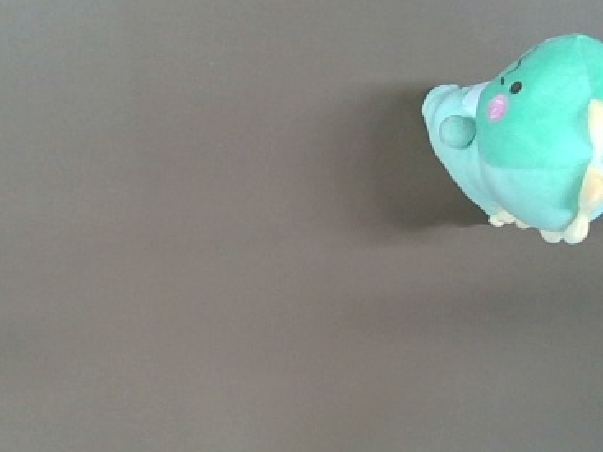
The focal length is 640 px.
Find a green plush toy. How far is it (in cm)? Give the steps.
Location: (546, 145)
Edges: (515, 63), (587, 233)
Apparent span = √((587 - 515)² + (233 - 63)²) = 185 px
Physical span ≈ 11.9 cm
Depth = focal length · physical span / apparent span = 640 · 11.9 / 185 = 41.2 cm
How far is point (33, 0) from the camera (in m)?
0.530
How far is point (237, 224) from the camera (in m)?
0.589
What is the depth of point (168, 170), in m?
0.574
